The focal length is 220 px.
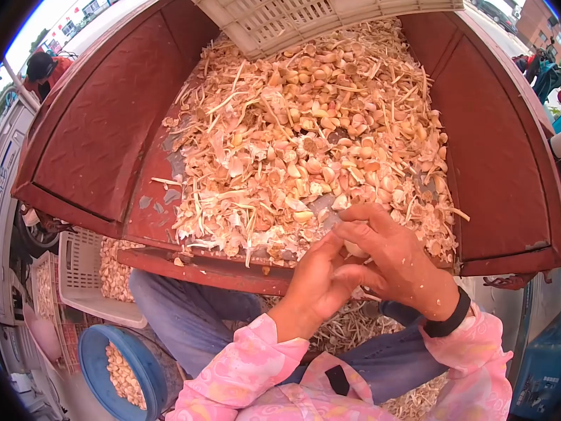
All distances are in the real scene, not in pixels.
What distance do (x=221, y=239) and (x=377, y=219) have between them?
8.21 inches

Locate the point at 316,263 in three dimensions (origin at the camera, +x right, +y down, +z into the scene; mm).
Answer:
(37, 55, 217)

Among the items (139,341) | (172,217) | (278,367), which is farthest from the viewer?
(139,341)

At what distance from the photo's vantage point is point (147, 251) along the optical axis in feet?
1.068

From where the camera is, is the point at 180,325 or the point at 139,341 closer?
the point at 180,325

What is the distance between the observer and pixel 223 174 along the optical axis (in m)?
0.308

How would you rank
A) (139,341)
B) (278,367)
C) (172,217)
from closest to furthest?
(278,367)
(172,217)
(139,341)

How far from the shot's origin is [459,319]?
0.152 meters

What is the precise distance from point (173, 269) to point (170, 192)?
130mm

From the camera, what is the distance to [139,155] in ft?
1.090

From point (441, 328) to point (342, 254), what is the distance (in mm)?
160

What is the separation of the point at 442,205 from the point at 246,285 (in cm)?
36.2

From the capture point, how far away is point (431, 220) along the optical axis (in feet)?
0.983

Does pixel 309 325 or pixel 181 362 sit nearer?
pixel 309 325

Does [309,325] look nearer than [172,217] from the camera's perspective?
Yes

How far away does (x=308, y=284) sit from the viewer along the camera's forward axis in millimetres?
207

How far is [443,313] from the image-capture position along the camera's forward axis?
160mm

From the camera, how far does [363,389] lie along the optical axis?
0.244m

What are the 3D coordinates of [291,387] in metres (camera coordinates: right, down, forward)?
(0.012, 0.260, 0.238)

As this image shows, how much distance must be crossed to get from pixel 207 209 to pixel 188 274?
0.341 feet

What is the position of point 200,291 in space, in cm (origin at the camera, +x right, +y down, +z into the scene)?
(-18.1, 17.9, 43.7)

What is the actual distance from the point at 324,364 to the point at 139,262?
0.375m

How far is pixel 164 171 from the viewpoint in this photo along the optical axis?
0.352 m
